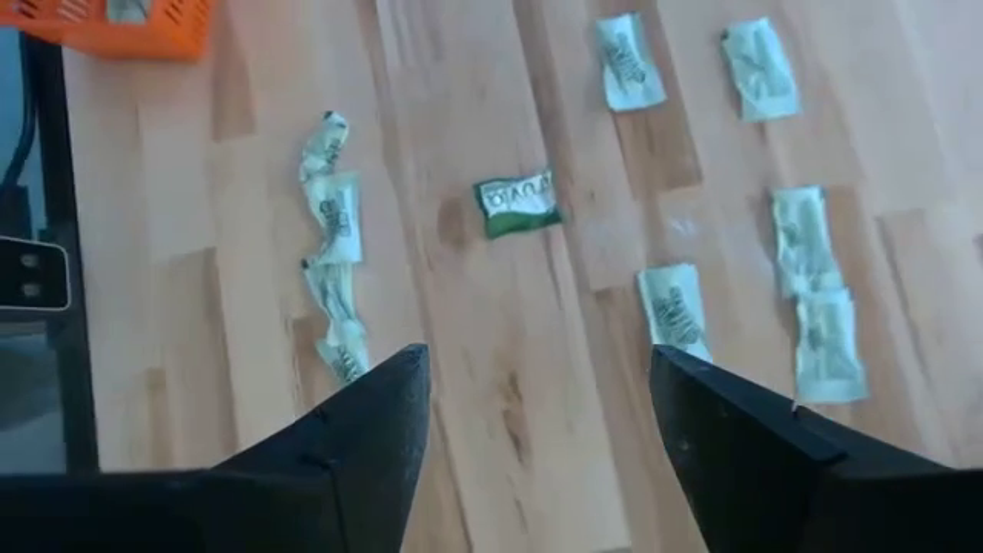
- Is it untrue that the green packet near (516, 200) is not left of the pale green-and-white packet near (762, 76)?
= yes
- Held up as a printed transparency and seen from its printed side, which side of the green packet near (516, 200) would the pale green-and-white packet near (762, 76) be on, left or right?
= right
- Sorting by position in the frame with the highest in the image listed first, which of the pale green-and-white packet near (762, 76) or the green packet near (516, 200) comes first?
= the pale green-and-white packet
